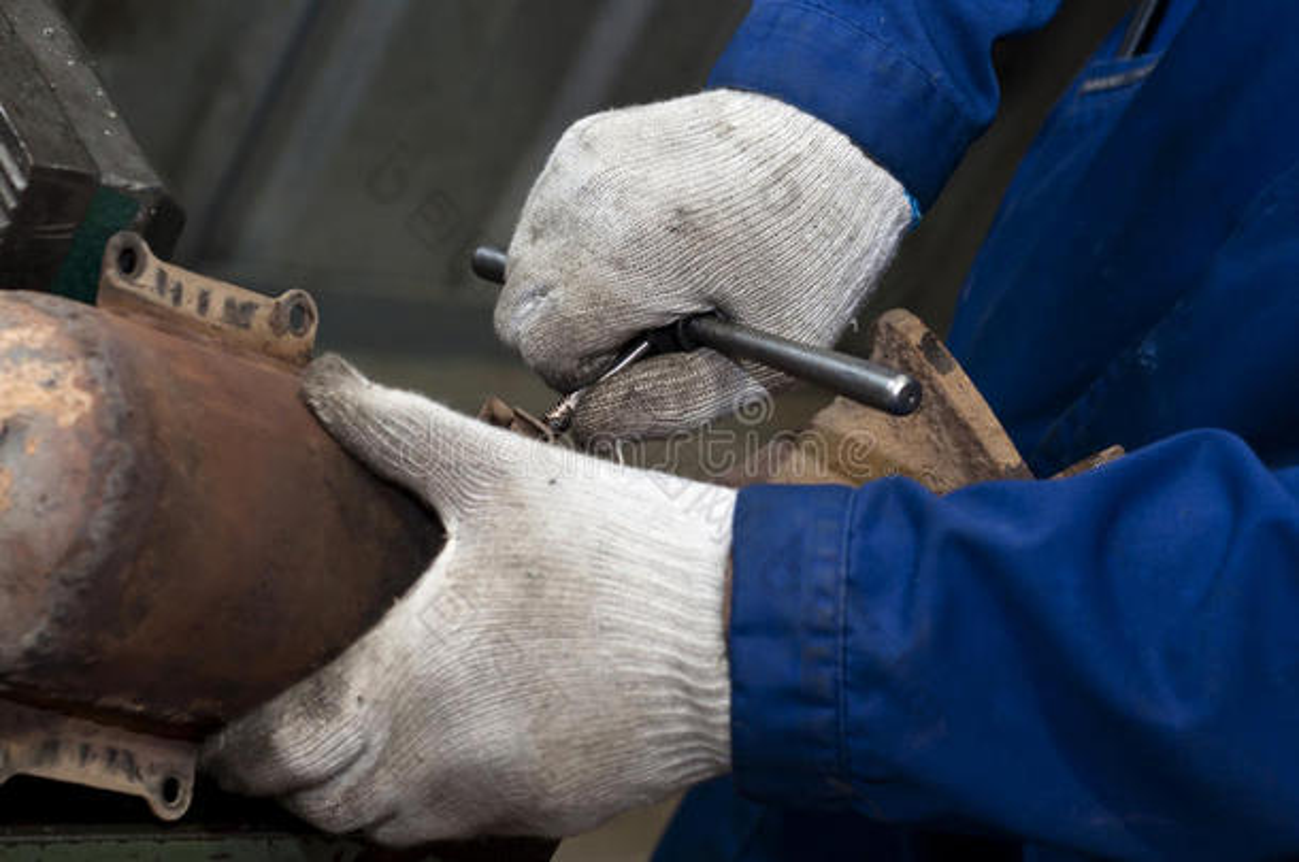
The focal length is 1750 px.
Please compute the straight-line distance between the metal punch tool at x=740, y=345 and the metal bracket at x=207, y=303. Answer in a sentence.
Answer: Between the metal punch tool at x=740, y=345 and the metal bracket at x=207, y=303, the distance is 19.9 centimetres.
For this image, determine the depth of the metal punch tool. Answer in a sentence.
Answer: Measured from the camera, the metal punch tool is 66.6 centimetres away.
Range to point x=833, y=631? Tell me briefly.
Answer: From the lens, point x=833, y=631 is about 51.4 centimetres away.
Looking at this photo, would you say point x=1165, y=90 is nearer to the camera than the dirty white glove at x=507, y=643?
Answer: no
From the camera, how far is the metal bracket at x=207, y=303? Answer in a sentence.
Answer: The z-distance from the camera to the metal bracket at x=207, y=303 is 58.7 centimetres.
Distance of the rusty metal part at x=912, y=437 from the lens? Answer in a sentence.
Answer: In camera coordinates, the rusty metal part at x=912, y=437 has a depth of 70.2 centimetres.
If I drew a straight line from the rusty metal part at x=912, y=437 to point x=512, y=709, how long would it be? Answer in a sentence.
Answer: From the rusty metal part at x=912, y=437 to point x=512, y=709 it is 23.2 centimetres.
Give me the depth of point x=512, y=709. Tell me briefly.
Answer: Point x=512, y=709 sits 54.6 centimetres from the camera.
